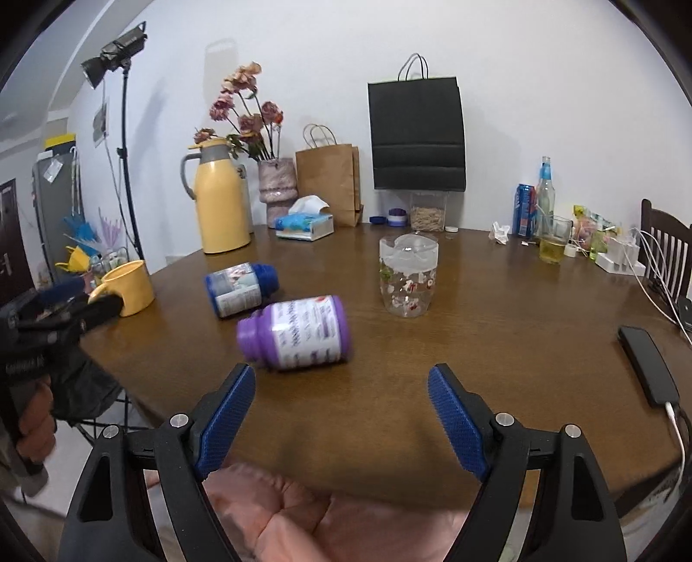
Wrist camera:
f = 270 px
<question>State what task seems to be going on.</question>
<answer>Grippers seem to be getting ready to handle the bottles or cup on the table.</answer>
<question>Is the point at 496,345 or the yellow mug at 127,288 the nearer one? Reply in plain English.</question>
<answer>When the point at 496,345 and the yellow mug at 127,288 are compared by distance to the camera, the closer is the point at 496,345.</answer>
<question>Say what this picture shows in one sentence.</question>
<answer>The picture shows a gripper's view of a wooden table holding two tipped-over bottles, a clear cup, a yellow mug and various household items.</answer>
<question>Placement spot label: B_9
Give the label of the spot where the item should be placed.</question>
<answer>B_9</answer>
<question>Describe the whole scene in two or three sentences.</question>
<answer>A brown wooden table stands against a white wall, with a purple bottle and a blue bottle lying on their sides near a clear patterned cup. Further back are a yellow pitcher, a vase of flowers, a tissue pack, brown and black paper bags, and assorted bottles and small items. Black gripper fingers with blue pads reach in from the bottom, and part of another gripper held by a hand shows at the left.</answer>
